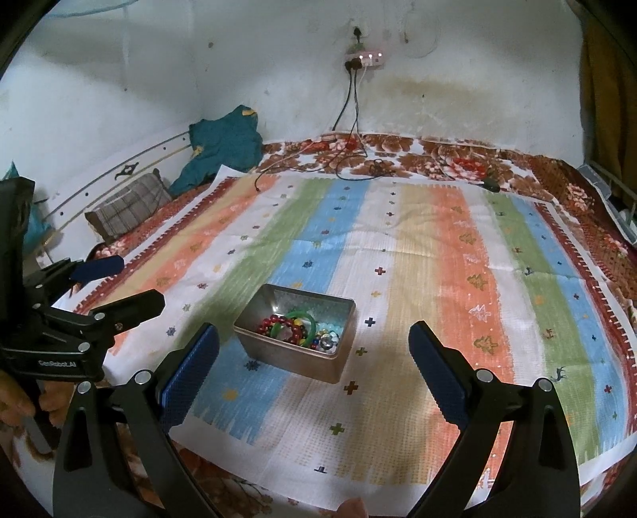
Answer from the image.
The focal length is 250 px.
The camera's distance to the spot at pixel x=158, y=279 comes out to 500 millimeters.
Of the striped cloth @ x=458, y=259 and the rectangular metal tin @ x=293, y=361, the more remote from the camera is the striped cloth.
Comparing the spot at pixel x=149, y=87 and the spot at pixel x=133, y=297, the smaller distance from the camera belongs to the spot at pixel x=133, y=297.
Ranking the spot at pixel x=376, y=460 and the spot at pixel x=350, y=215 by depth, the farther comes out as the spot at pixel x=350, y=215.
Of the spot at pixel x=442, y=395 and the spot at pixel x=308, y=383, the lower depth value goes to the spot at pixel x=442, y=395.
